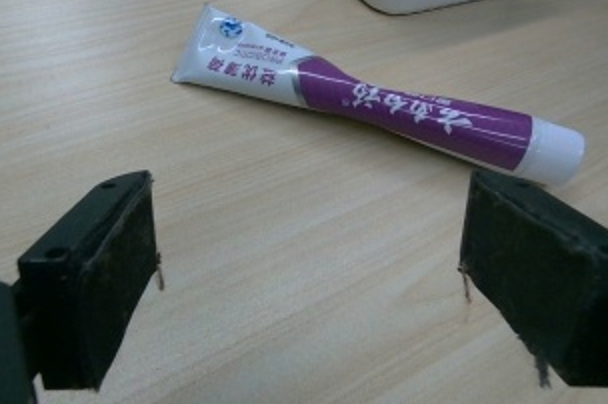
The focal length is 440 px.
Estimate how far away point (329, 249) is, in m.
0.170
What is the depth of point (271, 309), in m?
0.151
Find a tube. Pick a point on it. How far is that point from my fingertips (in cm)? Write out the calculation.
Where the fingertips would meet: at (313, 193), depth ≈ 11.4 cm
Tube: at (373, 105), depth ≈ 19.9 cm
Ahead = object depth − fingertip depth = 19.9 − 11.4 = 8.5 cm
Right of the fingertips ≈ 3.5 cm
Down from the fingertips ≈ -3.5 cm
Total distance = √(ahead² + right² + down²) = √(8.5² + 3.5² + (-3.5)²) = 9.8 cm
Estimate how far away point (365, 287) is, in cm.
16.0
